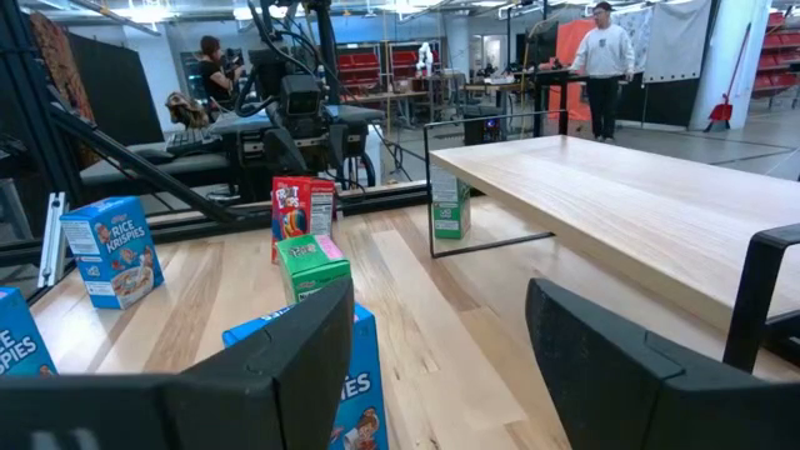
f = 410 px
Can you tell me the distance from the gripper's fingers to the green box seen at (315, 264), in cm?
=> approximately 20.1cm
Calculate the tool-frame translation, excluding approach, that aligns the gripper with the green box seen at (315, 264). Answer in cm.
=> left: 7.6cm, down: 7.3cm
